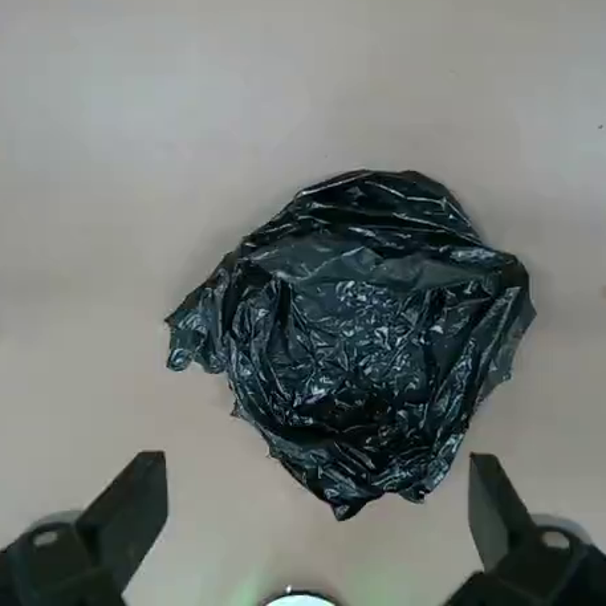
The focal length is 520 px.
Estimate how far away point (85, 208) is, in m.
0.578
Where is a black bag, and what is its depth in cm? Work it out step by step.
Position in the image: (362, 321)
Edges: (266, 441), (467, 217)
Apparent size = √((467 − 266)² + (441 − 217)²) = 301 px
Physical size ≈ 33.6 cm
Distance from the camera = focal length × physical size ÷ apparent size = 520 × 33.6 ÷ 301 = 58.0 cm
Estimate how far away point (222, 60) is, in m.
0.534
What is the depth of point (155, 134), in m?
0.555
